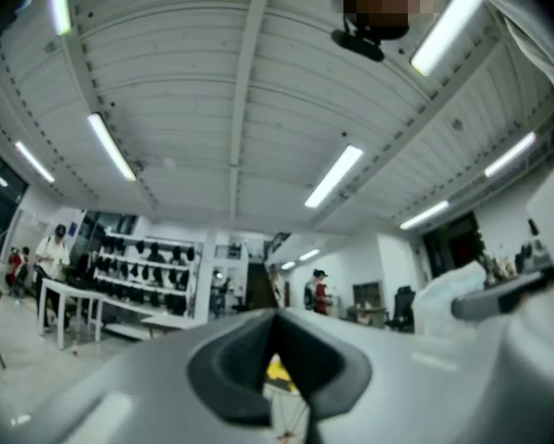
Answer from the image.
depth at the spot at column 153, row 266	2.15m
front-most of the spot at column 196, row 272, the spot at column 151, row 310	the spot at column 151, row 310
the spot at column 182, row 191 minus the spot at column 303, row 112 depth	1.21m
closer to viewer the spot at column 352, row 297 vs the spot at column 316, row 205	the spot at column 316, row 205
